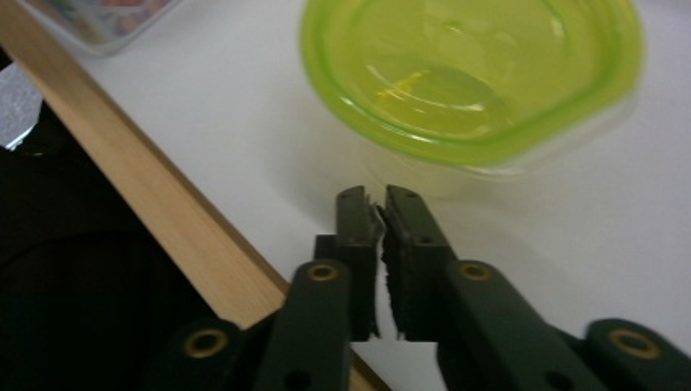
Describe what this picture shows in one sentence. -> A dark robot gripper points toward a plastic container with a translucent green lid on a white surface with a wooden edge.
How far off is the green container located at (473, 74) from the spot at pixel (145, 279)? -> 21.4cm.
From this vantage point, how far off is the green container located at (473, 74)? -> 18.4cm.
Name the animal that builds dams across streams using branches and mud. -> The beaver
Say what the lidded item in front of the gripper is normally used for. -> Storing food
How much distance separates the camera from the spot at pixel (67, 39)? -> 24.3cm.
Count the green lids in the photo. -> One
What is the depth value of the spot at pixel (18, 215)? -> 19.1cm.
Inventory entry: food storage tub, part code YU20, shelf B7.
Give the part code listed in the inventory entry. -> The part code is YU20.
